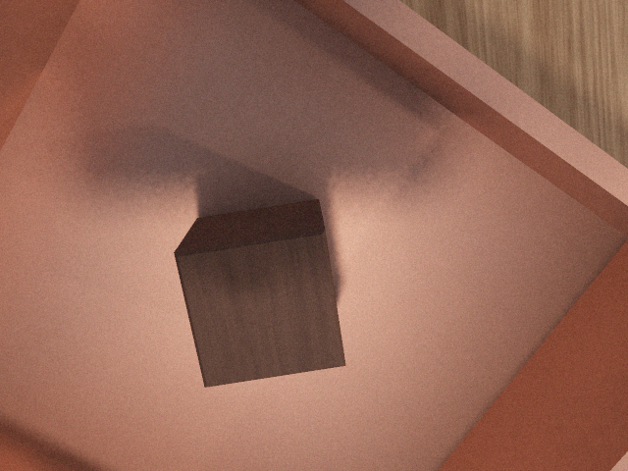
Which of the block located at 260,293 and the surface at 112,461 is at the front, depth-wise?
block located at 260,293
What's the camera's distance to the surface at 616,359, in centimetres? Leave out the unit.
20.5
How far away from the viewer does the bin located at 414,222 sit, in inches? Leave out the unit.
9.0
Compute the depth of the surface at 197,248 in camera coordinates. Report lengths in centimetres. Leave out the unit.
18.1
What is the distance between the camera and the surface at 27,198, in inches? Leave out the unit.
8.7
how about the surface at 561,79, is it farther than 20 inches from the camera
no
